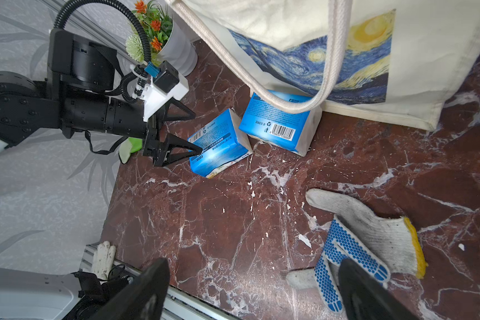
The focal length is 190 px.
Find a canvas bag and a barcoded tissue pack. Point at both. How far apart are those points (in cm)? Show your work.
Canvas bag: at (387, 71), depth ≈ 21.0 cm
Barcoded tissue pack: at (223, 142), depth ≈ 39.3 cm
Gap across the image ≈ 21.8 cm
Depth gap = 39.3 - 21.0 = 18.3 cm
Straight-line distance = sqrt(gap across the image^2 + depth gap^2) = sqrt(21.8^2 + 18.3^2) = 28.5 cm
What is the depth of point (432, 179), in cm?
27.4
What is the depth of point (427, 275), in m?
0.25
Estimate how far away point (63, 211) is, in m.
0.64
